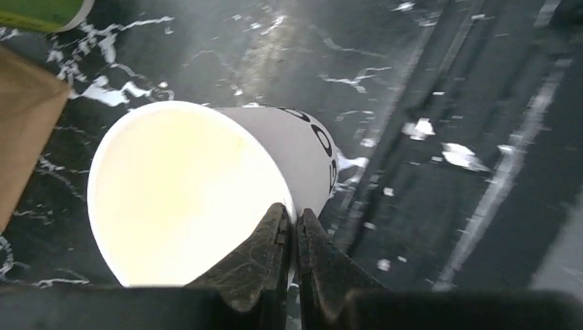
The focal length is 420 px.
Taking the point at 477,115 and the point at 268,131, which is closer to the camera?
the point at 268,131

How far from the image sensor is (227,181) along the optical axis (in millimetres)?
200

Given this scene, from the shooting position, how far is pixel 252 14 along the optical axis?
275 millimetres

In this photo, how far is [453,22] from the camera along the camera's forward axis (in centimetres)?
26.7

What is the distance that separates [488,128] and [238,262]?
0.768 feet

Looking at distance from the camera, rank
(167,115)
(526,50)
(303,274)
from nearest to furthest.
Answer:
(303,274), (167,115), (526,50)

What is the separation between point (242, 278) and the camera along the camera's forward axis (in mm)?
84

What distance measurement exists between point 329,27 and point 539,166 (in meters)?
0.17

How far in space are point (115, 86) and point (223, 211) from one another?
14.5 cm

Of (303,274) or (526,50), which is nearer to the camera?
(303,274)

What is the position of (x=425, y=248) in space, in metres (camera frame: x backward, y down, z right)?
(-0.285, 0.057, 0.092)

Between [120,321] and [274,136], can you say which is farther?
[274,136]

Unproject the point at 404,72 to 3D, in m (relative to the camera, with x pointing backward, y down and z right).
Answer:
(-0.272, -0.060, 0.074)

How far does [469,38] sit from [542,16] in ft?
0.16

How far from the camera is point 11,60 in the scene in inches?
10.21

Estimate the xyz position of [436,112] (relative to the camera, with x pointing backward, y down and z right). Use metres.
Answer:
(-0.275, -0.035, 0.096)

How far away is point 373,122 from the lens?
0.909 feet

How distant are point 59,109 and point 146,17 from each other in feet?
0.28

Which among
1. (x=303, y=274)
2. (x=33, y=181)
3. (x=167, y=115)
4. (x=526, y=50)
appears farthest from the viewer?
(x=33, y=181)

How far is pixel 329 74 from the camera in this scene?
0.28 metres

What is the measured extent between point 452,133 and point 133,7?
22.9 centimetres

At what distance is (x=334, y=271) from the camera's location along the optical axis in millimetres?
87

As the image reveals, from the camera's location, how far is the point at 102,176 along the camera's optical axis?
155mm
